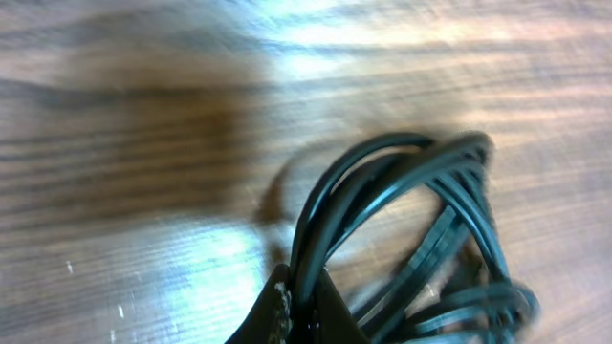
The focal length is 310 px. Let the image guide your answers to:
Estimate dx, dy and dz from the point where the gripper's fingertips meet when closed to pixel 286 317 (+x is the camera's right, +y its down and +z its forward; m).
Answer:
(-0.003, -0.003, -0.029)

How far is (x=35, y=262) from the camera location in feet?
0.31

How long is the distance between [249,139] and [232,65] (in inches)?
0.92

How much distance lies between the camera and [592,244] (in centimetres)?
17.0

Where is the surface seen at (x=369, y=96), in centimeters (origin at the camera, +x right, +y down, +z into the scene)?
(2.2, -2.6, 10.8)

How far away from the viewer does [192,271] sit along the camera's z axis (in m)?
0.11

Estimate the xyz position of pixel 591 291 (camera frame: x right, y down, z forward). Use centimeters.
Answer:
(17.0, 7.1, 18.4)

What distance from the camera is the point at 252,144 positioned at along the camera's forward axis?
0.10 metres

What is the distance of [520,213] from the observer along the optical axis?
147mm

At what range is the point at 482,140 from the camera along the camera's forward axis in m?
0.12

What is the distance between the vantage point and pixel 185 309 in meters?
0.11

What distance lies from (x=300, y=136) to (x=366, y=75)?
0.099 ft

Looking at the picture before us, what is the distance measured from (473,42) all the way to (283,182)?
0.09 m

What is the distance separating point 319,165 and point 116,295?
3.25 inches

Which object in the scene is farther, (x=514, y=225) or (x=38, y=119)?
(x=514, y=225)

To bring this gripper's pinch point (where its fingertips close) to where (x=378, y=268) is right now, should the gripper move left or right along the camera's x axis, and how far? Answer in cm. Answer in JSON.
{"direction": "right", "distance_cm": 3.1}

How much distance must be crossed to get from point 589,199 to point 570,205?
1.3 cm

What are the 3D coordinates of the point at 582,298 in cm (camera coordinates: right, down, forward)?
(16.4, 7.5, 18.4)

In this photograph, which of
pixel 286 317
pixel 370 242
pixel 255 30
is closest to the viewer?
pixel 286 317

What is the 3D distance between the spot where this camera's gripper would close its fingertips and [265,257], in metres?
0.03

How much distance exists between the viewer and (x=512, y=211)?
145 mm

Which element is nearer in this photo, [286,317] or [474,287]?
[286,317]

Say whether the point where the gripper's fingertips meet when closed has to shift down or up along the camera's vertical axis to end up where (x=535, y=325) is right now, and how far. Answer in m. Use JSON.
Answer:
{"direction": "down", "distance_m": 0.055}

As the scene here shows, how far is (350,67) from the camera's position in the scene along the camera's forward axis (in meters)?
0.10

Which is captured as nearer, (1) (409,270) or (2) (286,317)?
(2) (286,317)

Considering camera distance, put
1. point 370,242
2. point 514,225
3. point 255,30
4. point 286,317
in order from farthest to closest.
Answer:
point 514,225 > point 370,242 > point 255,30 > point 286,317
